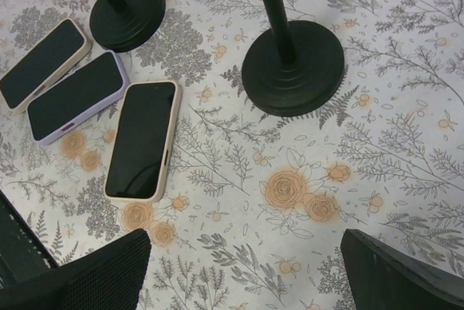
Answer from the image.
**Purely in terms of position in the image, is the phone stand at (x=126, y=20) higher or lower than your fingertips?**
higher

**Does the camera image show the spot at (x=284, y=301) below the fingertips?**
yes

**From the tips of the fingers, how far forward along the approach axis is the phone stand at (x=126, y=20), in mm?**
389mm

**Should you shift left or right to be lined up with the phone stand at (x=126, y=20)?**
left

